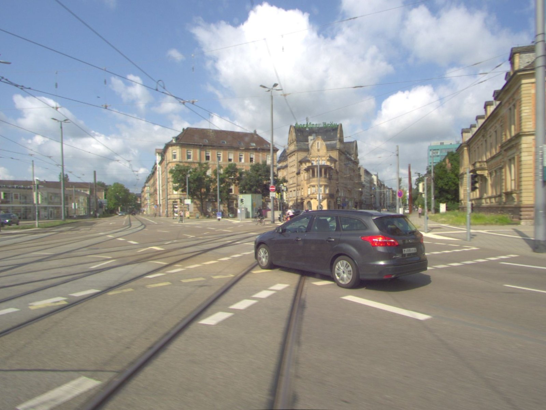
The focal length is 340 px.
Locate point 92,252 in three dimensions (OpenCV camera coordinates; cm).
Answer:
(-663, 169, 1268)

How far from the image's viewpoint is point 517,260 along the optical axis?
10176mm

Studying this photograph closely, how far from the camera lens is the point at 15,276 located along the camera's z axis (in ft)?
26.9

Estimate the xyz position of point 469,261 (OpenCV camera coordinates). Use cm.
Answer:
(598, 164, 989)

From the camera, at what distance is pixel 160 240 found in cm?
1765

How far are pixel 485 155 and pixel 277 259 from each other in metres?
40.6

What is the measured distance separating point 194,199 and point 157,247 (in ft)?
205

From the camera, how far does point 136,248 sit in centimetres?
1372

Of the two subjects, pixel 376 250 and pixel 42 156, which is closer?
pixel 376 250

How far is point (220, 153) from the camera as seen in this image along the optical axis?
77.6 metres

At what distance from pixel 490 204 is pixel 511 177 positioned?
1042cm

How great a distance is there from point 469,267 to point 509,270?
0.92m

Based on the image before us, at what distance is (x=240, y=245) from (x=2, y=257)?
26.8 ft

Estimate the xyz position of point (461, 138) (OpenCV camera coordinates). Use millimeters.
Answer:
(30712, -10341, 53143)

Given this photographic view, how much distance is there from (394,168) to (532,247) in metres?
21.8

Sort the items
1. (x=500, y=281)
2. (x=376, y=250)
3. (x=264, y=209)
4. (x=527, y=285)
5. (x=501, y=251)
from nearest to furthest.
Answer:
(x=376, y=250)
(x=527, y=285)
(x=500, y=281)
(x=501, y=251)
(x=264, y=209)

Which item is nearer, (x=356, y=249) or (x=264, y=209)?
(x=356, y=249)

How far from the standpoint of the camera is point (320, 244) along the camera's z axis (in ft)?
21.8

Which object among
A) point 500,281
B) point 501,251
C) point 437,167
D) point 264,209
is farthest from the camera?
point 264,209

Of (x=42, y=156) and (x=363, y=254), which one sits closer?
(x=363, y=254)

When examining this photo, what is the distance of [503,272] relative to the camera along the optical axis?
317 inches

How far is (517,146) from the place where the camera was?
2393 centimetres

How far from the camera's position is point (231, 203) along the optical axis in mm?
78419
